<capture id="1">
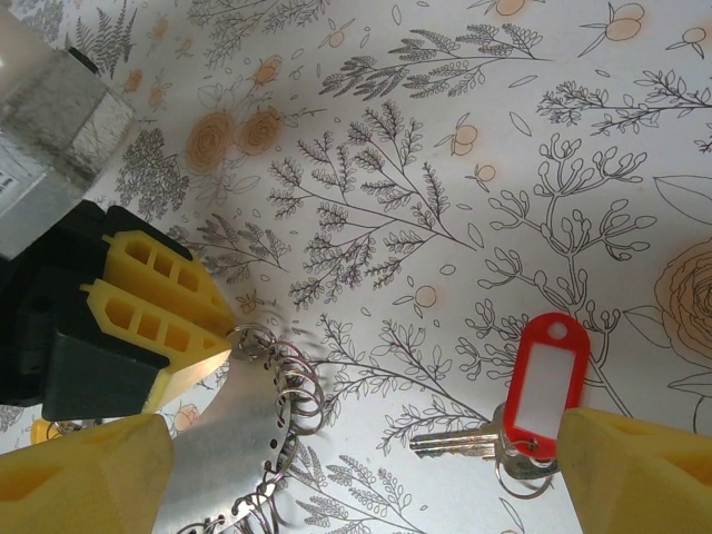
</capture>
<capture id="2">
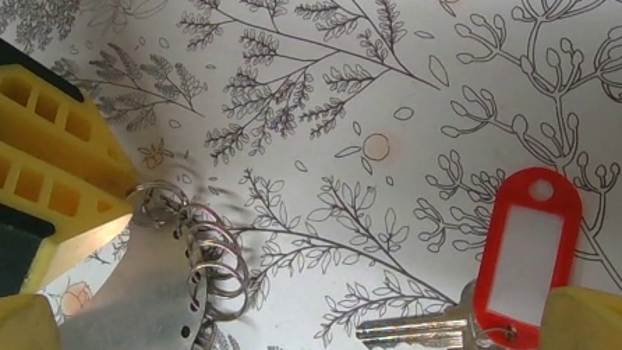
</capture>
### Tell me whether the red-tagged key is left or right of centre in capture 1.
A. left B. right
B. right

